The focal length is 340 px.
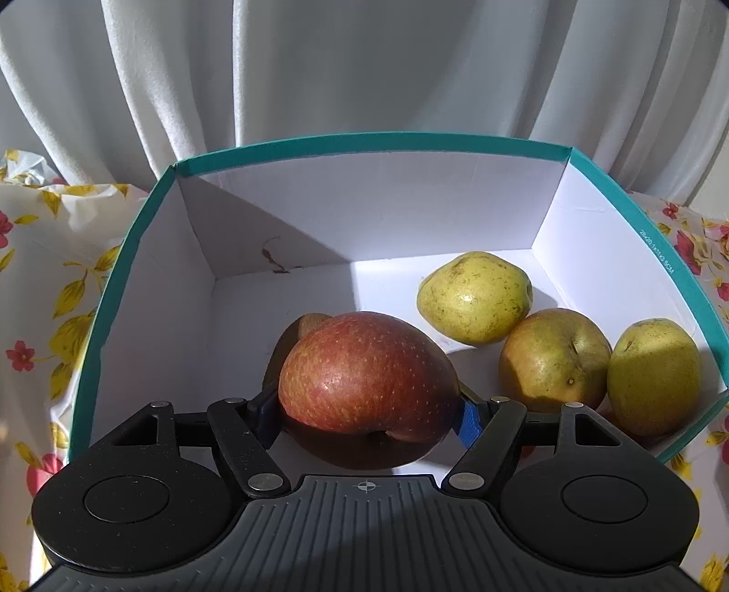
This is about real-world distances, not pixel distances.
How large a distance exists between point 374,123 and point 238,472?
34.8cm

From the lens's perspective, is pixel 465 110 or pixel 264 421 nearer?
pixel 264 421

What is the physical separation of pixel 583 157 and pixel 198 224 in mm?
278

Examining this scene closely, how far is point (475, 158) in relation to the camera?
0.675 ft

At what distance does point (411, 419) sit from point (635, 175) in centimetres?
57.2

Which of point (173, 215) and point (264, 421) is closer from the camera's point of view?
point (264, 421)

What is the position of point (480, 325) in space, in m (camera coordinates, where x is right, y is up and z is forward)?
(0.066, -0.014, 0.186)

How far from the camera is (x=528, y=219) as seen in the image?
0.845 ft

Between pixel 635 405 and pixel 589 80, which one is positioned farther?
pixel 589 80

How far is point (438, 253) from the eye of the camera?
0.275 m

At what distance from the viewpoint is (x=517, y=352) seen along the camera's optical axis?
169 mm

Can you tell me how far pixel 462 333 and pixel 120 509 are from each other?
0.602ft

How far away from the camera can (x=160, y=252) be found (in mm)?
162

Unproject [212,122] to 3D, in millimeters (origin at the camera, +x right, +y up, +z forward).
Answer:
(-151, 177, 282)

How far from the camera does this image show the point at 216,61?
235mm

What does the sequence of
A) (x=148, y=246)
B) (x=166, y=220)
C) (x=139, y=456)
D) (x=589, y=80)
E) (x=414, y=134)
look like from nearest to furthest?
(x=139, y=456)
(x=148, y=246)
(x=166, y=220)
(x=414, y=134)
(x=589, y=80)

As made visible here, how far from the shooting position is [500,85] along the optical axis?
29.5 cm

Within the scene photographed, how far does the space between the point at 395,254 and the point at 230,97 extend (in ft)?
0.718

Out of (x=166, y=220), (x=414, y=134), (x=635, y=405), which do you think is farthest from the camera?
(x=414, y=134)

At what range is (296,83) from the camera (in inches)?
10.48

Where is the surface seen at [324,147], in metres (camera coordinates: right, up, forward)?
(-0.024, 0.091, 0.189)

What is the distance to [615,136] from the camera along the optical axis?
1.070 feet

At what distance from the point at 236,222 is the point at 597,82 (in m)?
0.416
